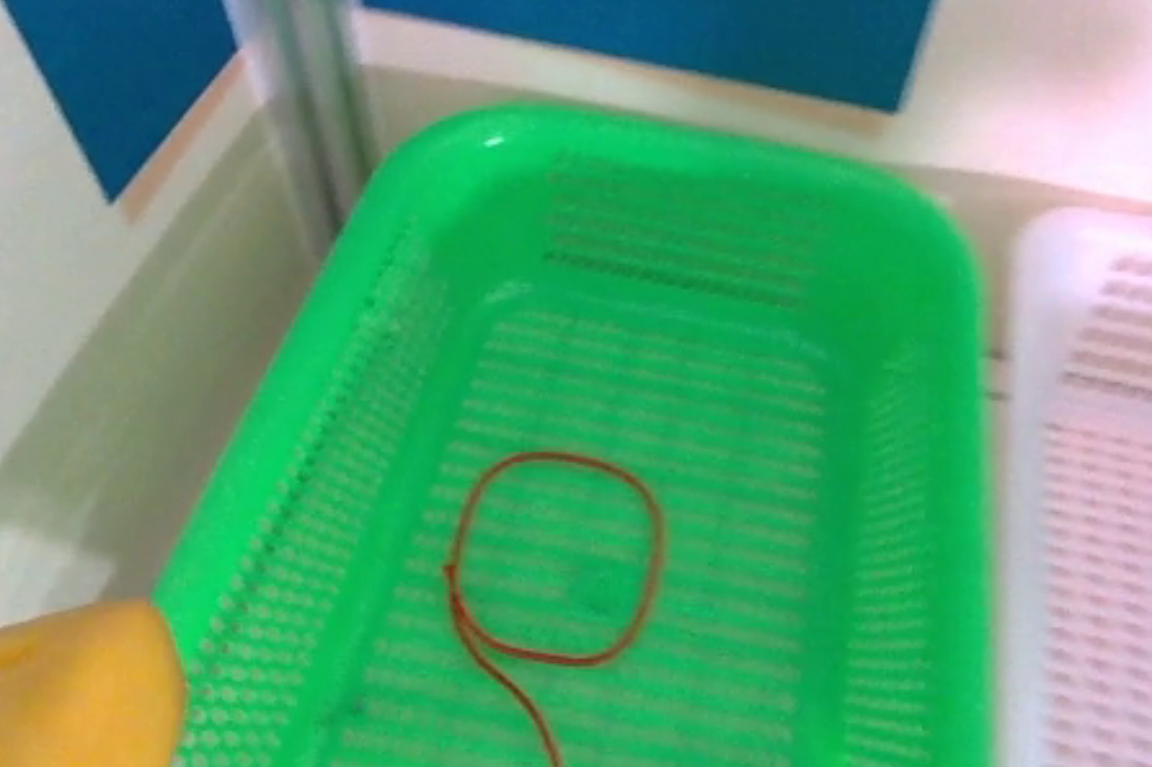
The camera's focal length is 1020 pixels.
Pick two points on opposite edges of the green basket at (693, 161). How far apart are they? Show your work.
Real size ≈ 27.2 cm
Opposite edges: (200, 499), (987, 499)
Size in pixels = 987 − 200 = 787 px
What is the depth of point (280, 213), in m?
0.512
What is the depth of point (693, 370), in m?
0.500
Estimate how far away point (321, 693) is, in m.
0.389
